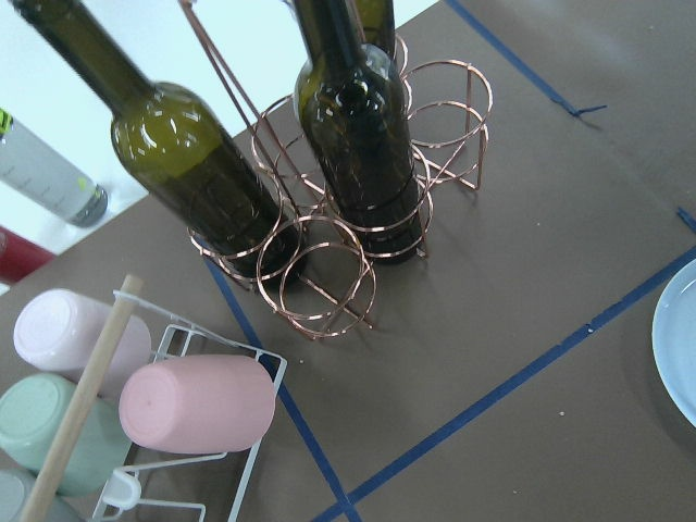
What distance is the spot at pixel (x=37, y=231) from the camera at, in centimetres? 69.9 cm
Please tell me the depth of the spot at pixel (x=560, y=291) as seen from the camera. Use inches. 18.4 in
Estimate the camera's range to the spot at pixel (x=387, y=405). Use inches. 18.1 in
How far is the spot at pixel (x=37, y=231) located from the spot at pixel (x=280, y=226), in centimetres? 46.1 cm
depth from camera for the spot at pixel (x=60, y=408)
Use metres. 0.359 m
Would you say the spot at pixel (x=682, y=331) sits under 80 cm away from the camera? Yep
